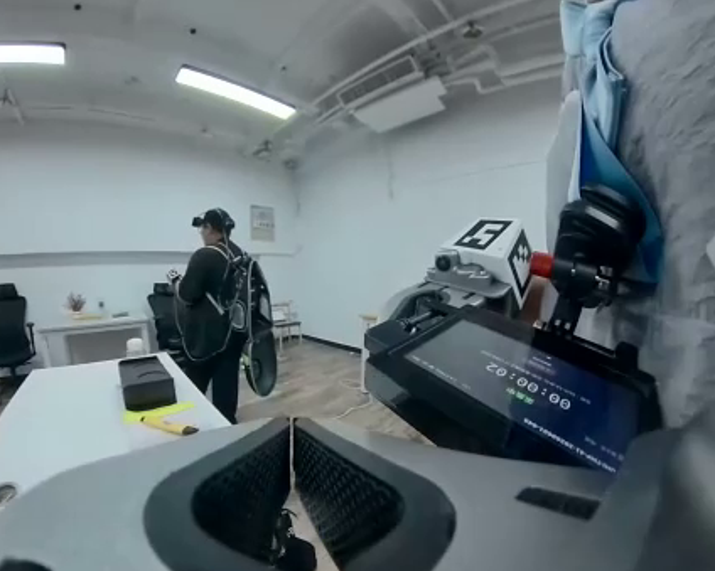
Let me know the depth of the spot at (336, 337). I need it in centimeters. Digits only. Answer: 370
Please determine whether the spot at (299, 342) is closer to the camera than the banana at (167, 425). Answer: No
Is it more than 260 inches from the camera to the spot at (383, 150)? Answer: No
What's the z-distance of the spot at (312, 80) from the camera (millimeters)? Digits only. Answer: 2445
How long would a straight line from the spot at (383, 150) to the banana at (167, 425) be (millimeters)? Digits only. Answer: 3463
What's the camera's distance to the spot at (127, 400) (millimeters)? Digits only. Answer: 416
